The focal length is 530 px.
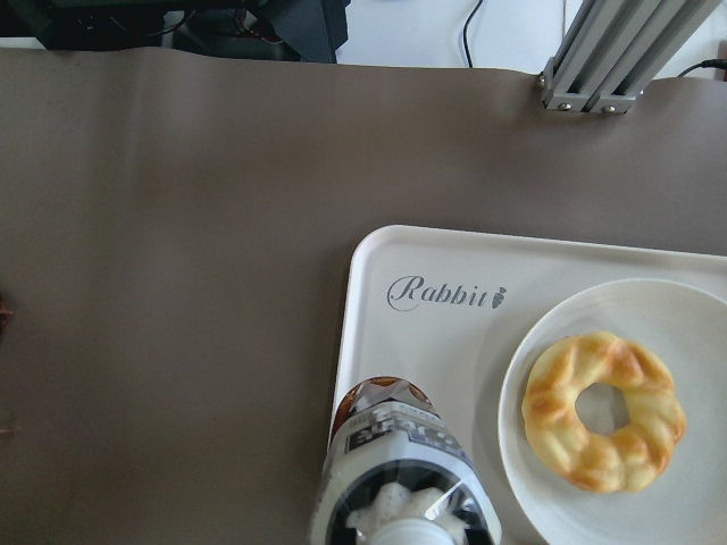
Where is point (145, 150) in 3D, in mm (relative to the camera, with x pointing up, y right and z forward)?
(100, -182, 436)

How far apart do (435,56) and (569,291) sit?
0.297m

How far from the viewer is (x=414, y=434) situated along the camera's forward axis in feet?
0.680

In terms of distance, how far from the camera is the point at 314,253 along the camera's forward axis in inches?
16.17

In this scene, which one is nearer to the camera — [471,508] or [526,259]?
[471,508]

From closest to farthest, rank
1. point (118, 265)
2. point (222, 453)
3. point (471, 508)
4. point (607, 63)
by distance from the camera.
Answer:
1. point (471, 508)
2. point (607, 63)
3. point (222, 453)
4. point (118, 265)

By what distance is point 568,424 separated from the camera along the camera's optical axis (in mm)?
346

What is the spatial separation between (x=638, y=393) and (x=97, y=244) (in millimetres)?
420

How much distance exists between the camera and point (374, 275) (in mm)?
403

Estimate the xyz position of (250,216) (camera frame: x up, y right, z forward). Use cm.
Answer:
(4.4, -9.1, 42.0)

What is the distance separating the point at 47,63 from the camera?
1.505ft

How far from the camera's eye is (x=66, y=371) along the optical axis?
41.0cm

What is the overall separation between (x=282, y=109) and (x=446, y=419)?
277 mm

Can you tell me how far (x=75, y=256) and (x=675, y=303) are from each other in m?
0.457

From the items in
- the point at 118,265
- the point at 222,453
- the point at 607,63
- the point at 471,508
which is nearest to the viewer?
the point at 471,508

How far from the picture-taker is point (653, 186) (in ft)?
1.306

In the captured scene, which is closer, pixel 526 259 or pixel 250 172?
pixel 526 259

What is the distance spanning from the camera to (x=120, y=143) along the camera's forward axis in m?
0.439

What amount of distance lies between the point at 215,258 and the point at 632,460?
0.329 m

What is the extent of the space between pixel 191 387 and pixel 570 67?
36.1cm

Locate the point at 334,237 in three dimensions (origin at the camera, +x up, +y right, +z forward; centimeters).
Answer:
(2.6, -2.4, 41.2)

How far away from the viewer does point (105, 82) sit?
0.451 metres

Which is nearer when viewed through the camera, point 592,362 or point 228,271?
point 592,362
